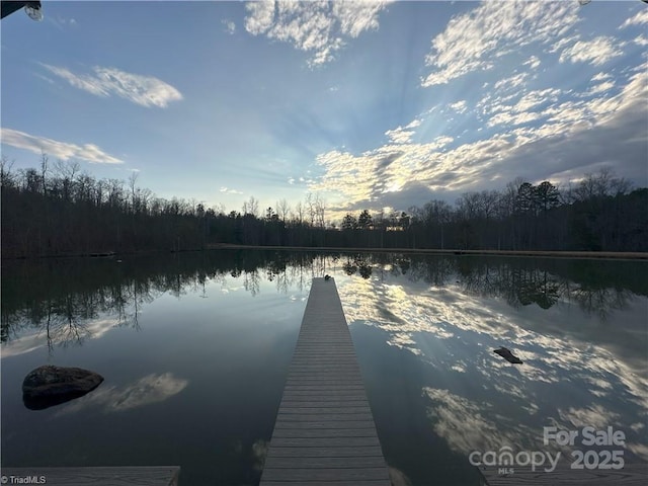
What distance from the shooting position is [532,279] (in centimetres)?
1633

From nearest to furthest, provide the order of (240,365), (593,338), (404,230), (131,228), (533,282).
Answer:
(240,365), (593,338), (533,282), (131,228), (404,230)

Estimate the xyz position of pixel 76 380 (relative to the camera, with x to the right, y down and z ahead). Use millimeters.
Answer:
(-4424, 2452, 5281)

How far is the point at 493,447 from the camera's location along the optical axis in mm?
3689

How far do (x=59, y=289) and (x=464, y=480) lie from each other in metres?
17.7

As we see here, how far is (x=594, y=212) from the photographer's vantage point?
33.7 meters

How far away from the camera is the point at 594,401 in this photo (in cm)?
473

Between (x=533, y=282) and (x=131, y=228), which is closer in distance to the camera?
(x=533, y=282)

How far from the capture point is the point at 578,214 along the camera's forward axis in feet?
113

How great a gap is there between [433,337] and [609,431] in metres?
3.83

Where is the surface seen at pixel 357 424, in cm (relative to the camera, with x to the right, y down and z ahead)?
(40, 213, 346)

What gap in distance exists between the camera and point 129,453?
143 inches

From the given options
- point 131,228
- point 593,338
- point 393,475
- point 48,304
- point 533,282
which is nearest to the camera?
point 393,475

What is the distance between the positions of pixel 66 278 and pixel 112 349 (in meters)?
13.4

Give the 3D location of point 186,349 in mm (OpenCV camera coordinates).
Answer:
(-3295, 2565, 7098)

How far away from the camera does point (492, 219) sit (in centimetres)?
4541

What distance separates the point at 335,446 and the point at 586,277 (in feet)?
65.0

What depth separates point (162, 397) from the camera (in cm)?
501

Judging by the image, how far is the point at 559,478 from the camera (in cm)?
222

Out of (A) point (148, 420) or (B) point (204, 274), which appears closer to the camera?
(A) point (148, 420)

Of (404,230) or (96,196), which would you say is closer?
(96,196)

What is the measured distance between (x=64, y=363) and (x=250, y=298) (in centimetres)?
699

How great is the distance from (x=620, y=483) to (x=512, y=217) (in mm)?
48094
